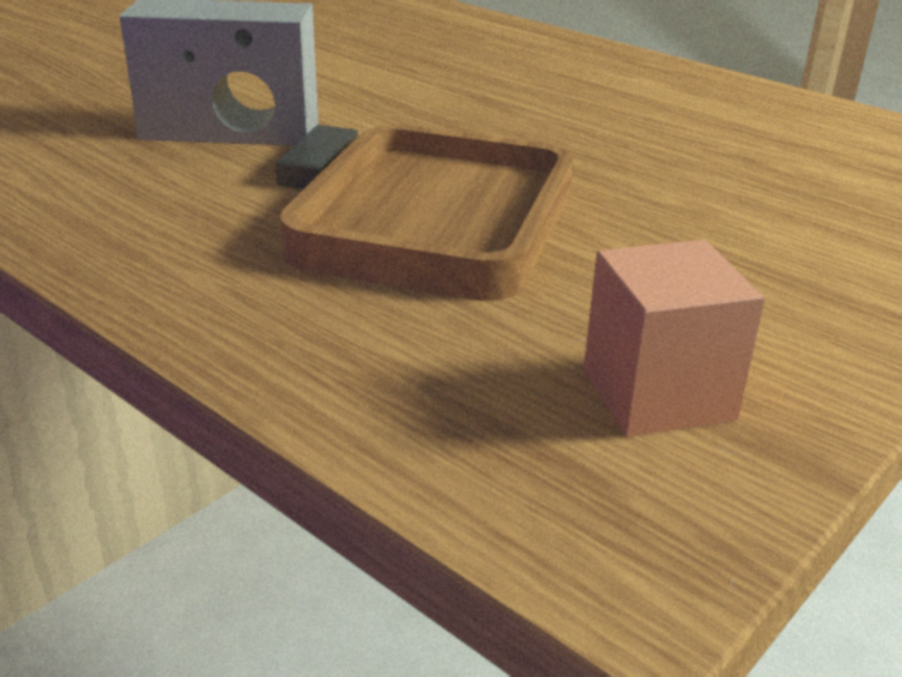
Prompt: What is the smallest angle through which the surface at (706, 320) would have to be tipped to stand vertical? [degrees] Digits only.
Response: 0

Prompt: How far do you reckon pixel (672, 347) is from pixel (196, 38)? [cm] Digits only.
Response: 37.3

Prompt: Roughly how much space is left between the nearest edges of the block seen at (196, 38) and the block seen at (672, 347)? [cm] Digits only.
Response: 28.4

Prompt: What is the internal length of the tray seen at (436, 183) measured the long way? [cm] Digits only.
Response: 13.6

